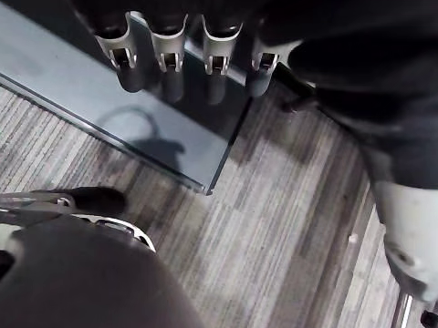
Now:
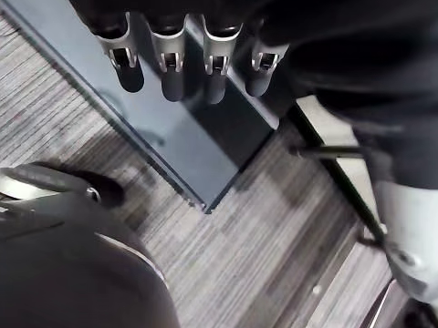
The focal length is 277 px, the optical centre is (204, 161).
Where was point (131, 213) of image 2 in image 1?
[139, 215]
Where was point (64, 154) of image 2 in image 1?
[55, 177]
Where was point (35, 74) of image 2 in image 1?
[4, 108]
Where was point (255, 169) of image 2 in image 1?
[253, 138]
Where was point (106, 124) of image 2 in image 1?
[87, 136]
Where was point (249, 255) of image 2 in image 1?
[271, 224]
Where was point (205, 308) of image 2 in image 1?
[241, 286]
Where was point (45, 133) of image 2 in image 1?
[31, 162]
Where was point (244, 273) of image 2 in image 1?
[271, 243]
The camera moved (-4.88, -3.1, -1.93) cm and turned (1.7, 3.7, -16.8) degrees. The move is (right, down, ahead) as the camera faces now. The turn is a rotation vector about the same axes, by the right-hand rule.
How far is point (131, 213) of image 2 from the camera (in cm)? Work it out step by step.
In image 1: (139, 215)
Lens distortion: small
With the camera's turn undone = (139, 215) rotated by (-1.7, -3.7, 16.8) degrees = (105, 200)
Shift in x = 105 - 131 = -26 px
Pixels from centre = 105 - 204 = -99 px
Depth = (focal length * move right - pixels from centre * move ahead) / shift = (277 * (-4.88) - (-99) * (-1.93)) / (-26) = (-1351.76 - 191.07) / (-26) = -1542.83 / (-26) = 59.3 cm
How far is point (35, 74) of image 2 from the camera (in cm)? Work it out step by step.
In image 1: (4, 108)
Lens distortion: small
With the camera's turn undone = (4, 108) rotated by (-1.7, -3.7, 16.8) degrees = (2, 54)
Shift in x = 2 - 35 = -33 px
Pixels from centre = 2 - 204 = -202 px
Depth = (focal length * move right - pixels from centre * move ahead) / shift = (277 * (-4.88) - (-202) * (-1.93)) / (-33) = (-1351.76 - 389.86) / (-33) = -1741.62 / (-33) = 52.8 cm
